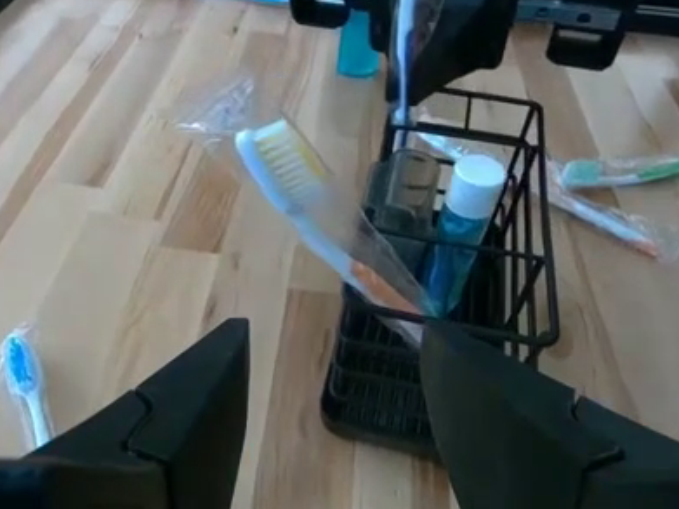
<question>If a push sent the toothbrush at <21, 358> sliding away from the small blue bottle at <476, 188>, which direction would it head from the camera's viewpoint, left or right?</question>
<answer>left</answer>
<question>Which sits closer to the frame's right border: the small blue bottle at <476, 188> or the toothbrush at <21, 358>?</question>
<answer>the small blue bottle</answer>
